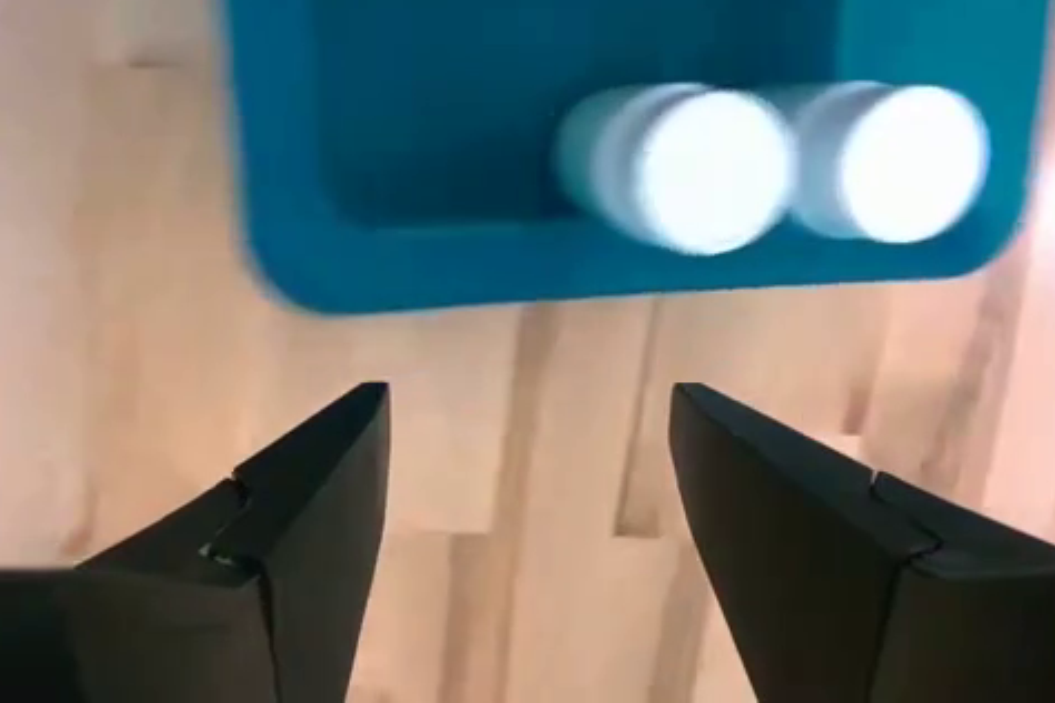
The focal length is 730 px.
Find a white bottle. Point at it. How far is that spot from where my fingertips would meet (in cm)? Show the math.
Where the fingertips would meet: pixel (550, 424), depth ≈ 10.9 cm
White bottle: pixel (891, 139), depth ≈ 15.8 cm
Ahead = object depth - fingertip depth = 15.8 - 10.9 = 4.9 cm
Right of the fingertips ≈ 8.0 cm
Down from the fingertips ≈ -5.4 cm
Total distance = sqrt(ahead^2 + right^2 + down^2) = sqrt(4.9^2 + 8.0^2 + (-5.4)^2) = 10.8 cm
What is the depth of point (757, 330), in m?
0.24
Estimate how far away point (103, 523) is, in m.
0.23
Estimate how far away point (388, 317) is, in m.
0.23
